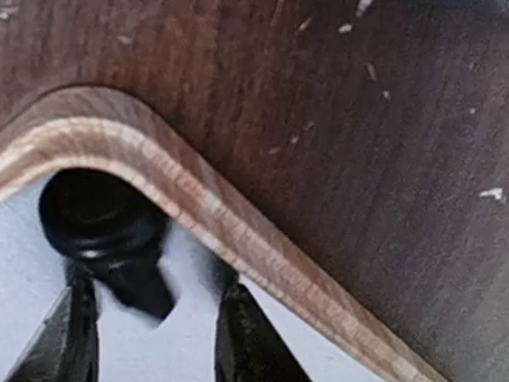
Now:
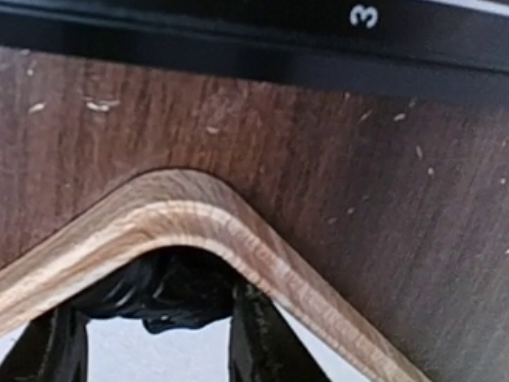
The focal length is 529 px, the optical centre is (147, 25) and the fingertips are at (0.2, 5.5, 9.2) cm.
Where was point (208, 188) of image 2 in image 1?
[120, 106]
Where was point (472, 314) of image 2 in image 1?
[444, 265]
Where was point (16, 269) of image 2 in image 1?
out of view
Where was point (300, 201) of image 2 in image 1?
[234, 126]
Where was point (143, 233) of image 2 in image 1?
[40, 154]
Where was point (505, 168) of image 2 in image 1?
[474, 95]
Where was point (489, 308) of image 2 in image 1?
[463, 259]
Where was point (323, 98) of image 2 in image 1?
[251, 2]
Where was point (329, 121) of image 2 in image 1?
[261, 31]
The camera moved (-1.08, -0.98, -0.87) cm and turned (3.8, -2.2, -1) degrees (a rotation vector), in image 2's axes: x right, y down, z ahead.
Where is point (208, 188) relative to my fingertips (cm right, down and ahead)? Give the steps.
Same point in image 1: (120, 106)
Lens distortion: small
With the camera's turn undone = (120, 106) rotated by (-3.8, 2.2, 1) degrees = (138, 142)
Parallax in x = 138 - 208 = -70 px
Pixels from centre = 138 - 147 = -9 px
Depth = (focal length · move right - pixels from centre · move ahead) / parallax = (529 · (-1.08) - (-9) · (-0.87)) / (-70) = (-571.32 - 7.83) / (-70) = -579.15 / (-70) = 8.3 cm
Right of the camera ≈ 1.0 cm
Down from the camera ≈ 2.7 cm
Offset = (right, down, depth) - fingertips = (1.0, 2.7, 8.3) - (0.2, 5.5, 9.2) = (0.8, -2.8, -0.9) cm
Between the fingers? no
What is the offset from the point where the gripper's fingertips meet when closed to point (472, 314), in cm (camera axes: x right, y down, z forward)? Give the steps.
Same point in image 1: (444, 265)
Lens distortion: too large to triangulate
Estimated depth ≈ 9.7 cm
Right of the camera ≈ 7.8 cm
Down from the camera ≈ 6.9 cm
Offset = (right, down, depth) - fingertips = (7.8, 6.9, 9.7) - (0.2, 5.5, 9.2) = (7.6, 1.4, 0.5) cm
Between the fingers? no
